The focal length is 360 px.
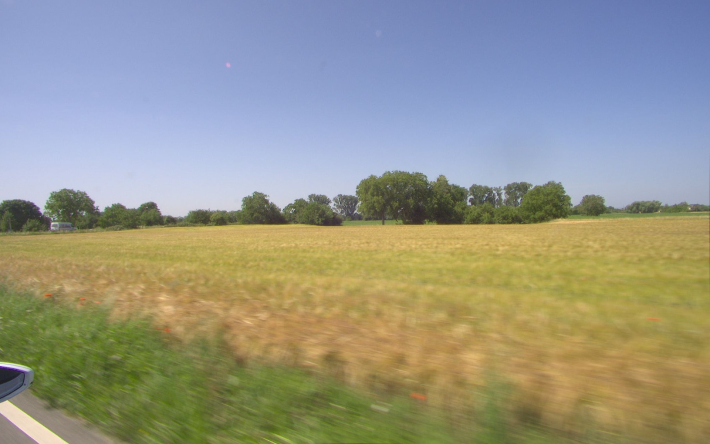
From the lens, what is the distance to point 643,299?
7078 mm

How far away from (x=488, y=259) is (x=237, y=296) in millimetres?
9326

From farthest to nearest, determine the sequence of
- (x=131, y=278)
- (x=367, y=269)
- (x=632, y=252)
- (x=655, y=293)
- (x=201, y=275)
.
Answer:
(x=632, y=252)
(x=367, y=269)
(x=201, y=275)
(x=131, y=278)
(x=655, y=293)

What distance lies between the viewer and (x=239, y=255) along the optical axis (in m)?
15.4

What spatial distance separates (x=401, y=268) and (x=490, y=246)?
24.4 feet

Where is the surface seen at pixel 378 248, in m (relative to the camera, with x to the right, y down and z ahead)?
(1.08, 0.89, 17.39)

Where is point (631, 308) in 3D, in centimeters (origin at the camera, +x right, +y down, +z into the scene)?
(432, 120, 569)

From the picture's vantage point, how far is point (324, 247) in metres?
18.3

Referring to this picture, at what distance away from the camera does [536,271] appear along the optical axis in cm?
956

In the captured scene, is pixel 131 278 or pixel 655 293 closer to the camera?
pixel 655 293

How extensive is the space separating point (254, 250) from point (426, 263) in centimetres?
976

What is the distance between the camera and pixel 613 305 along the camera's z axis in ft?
20.3

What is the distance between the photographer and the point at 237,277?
30.3ft

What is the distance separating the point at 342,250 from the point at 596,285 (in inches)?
420

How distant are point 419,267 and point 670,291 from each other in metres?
5.87

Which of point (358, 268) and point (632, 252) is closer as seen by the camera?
point (358, 268)

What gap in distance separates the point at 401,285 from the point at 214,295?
14.0 feet

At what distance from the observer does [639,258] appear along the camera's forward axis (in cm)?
1148

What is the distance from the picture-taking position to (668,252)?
13.1 meters

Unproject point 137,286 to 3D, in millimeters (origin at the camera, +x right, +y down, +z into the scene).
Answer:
(-4220, 1085, 7037)

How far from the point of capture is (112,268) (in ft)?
34.9

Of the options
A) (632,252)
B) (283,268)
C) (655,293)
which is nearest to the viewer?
(655,293)

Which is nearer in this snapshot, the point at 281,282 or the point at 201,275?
the point at 281,282
